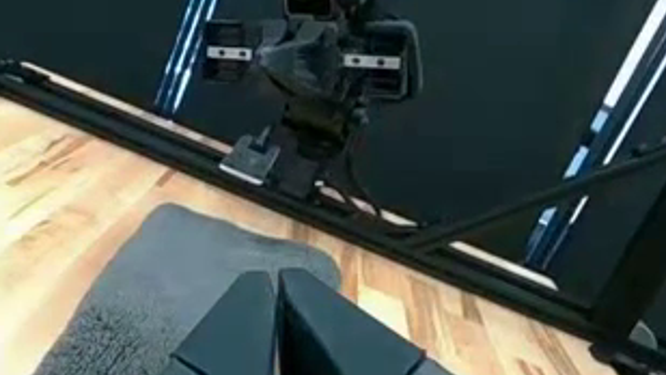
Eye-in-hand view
Between the point at (632, 343) and the point at (337, 57), the one that comes first in depth is the point at (337, 57).
The point at (20, 184) appears at a camera distance of 0.571 meters.
The point at (82, 214) lies at roughly 0.571 meters from the camera.
The range from the camera to the point at (236, 67) is 0.605 meters.
